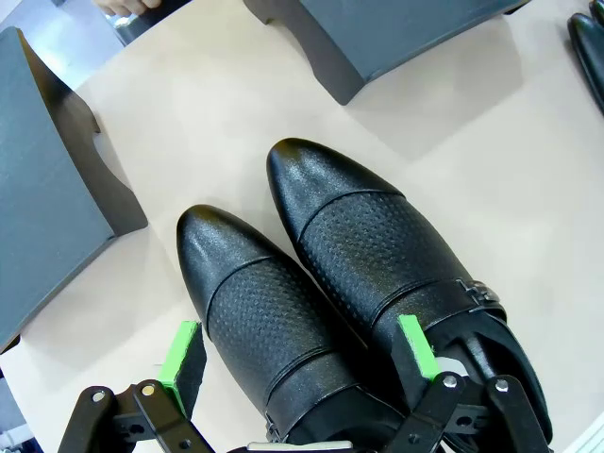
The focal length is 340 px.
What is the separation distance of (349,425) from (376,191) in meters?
0.141

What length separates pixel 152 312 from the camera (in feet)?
0.846

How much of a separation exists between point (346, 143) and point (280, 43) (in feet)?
0.382

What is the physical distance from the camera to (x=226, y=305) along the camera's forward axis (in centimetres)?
20.5

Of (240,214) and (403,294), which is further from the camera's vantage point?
(240,214)

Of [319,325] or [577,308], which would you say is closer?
[319,325]

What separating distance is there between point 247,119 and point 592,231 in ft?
1.060

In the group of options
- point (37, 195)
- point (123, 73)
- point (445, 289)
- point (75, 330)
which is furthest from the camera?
point (123, 73)

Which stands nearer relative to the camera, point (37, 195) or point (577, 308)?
point (37, 195)

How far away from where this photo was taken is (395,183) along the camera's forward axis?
25.3 centimetres

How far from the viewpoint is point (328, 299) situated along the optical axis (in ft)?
0.683

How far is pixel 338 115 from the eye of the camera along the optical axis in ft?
0.867

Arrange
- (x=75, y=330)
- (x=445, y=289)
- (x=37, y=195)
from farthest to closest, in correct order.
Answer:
(x=75, y=330), (x=37, y=195), (x=445, y=289)

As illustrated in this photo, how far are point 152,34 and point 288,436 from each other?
0.378 meters

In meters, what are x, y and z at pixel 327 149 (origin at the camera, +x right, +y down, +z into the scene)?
(0.019, -0.058, 0.235)

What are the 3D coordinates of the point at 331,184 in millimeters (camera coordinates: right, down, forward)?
(19, -30, 215)

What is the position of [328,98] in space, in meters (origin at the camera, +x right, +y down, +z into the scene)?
(0.023, -0.109, 0.267)

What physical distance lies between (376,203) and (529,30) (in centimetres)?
27.9

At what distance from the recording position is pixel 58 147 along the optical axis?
0.198m

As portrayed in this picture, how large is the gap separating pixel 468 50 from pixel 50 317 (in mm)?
475

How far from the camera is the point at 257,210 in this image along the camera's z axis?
260mm

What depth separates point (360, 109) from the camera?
26.3 cm

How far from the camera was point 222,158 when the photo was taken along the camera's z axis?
0.269 m
